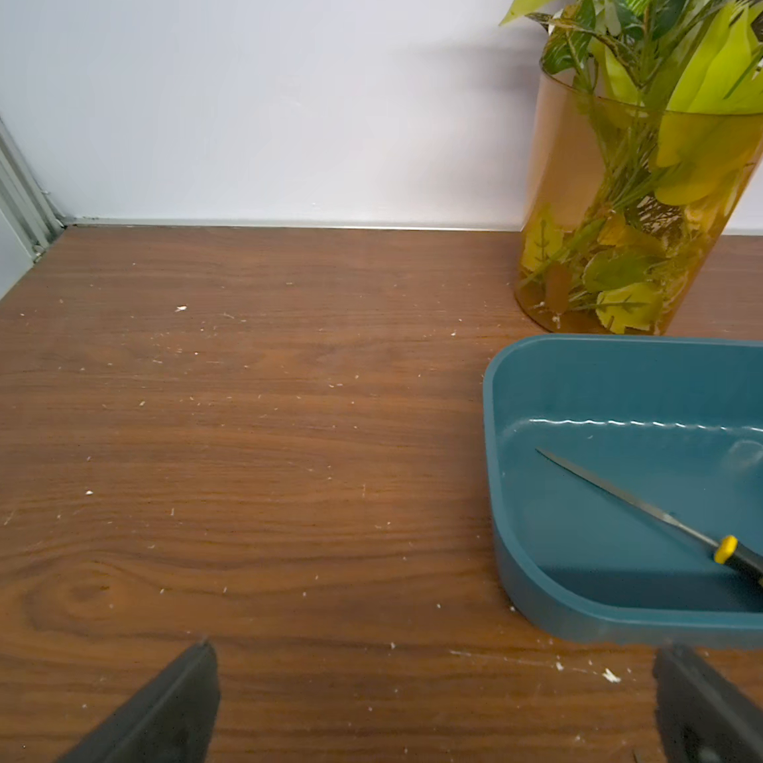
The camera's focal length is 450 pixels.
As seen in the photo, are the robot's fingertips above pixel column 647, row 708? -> Yes
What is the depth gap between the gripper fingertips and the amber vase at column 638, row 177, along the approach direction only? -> 0.264 metres
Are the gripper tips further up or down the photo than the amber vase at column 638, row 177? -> Down
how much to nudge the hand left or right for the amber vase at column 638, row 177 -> Right: 0.139 metres
